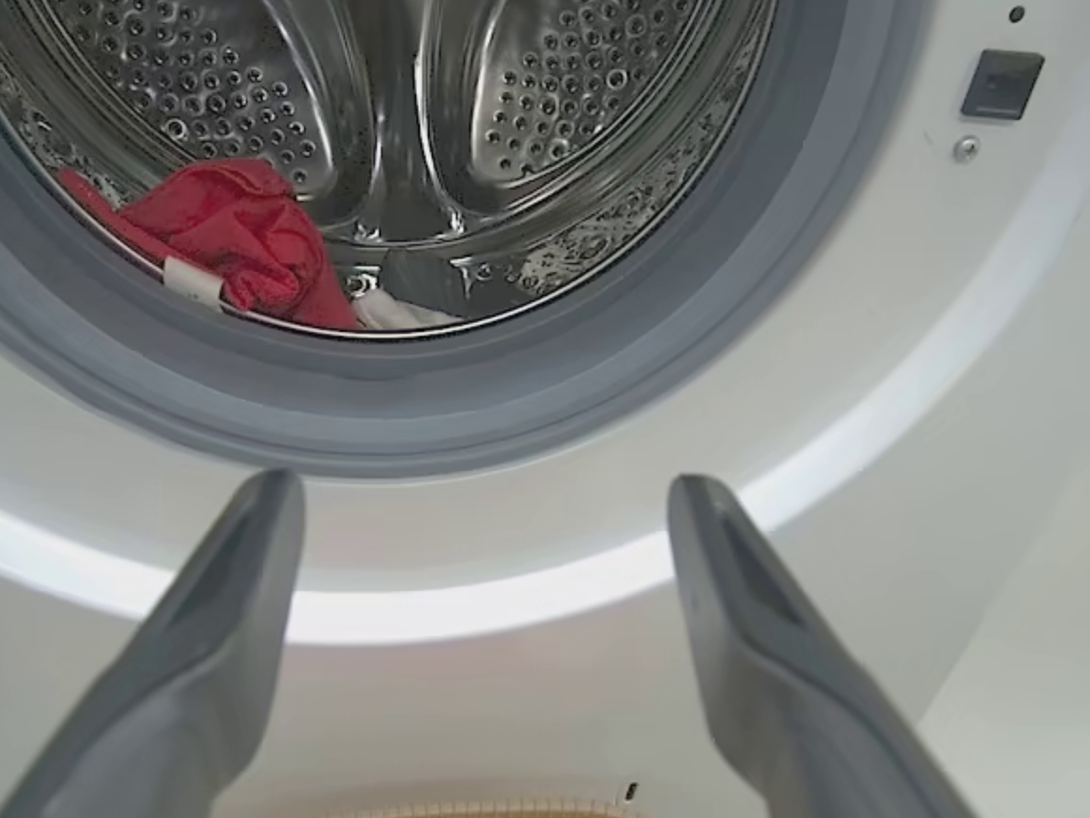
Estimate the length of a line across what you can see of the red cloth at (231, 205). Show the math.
True size: about 5.1 cm
Endpoints: (199, 263), (257, 160)
Size in the image = sqrt((257 - 199)^2 + (263 - 160)^2) = 118 px
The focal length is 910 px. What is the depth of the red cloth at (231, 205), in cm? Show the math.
Distance = focal length * true size / size in the image = 910 * 5.1 / 118 = 39.3 cm
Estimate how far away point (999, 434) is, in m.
0.351
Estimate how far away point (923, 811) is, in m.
0.063
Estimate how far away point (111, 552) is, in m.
0.357
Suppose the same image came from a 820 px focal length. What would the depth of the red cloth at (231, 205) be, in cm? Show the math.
Distance = focal length * true size / size in the image = 820 * 5.1 / 118 = 35.4 cm
